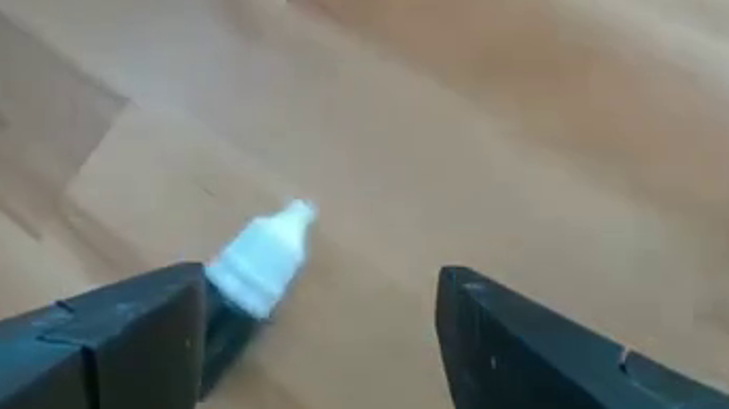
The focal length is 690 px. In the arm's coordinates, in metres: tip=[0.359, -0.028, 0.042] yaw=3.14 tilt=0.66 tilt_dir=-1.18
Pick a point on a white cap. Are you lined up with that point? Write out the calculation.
White cap: at (257, 263)
Spot straight below the gripper: (375, 308)
Error right in the picture ≈ -0.027 m
Error up in the picture ≈ 0.010 m
Picture right, in the arm's axes = (cos(yaw), sin(yaw)) = (cos(3.14), sin(3.14)) = (-1.000, 0.002)
Picture up, in the arm's axes = (-sin(yaw), cos(yaw)) = (-0.002, -1.000)
Move = error right × picture right + error up × picture up = -0.027 × (-1.000, 0.002) + 0.010 × (-0.002, -1.000) = (0.027, -0.010) m
New position = tip + move = (0.359, -0.028) + (0.027, -0.010) = (0.386, -0.038) m
Length of the move = √(0.027² + (-0.010)²) = 0.029 m
Lined up (within 0.02 m)? 0.029 ≥ 0.02, so no
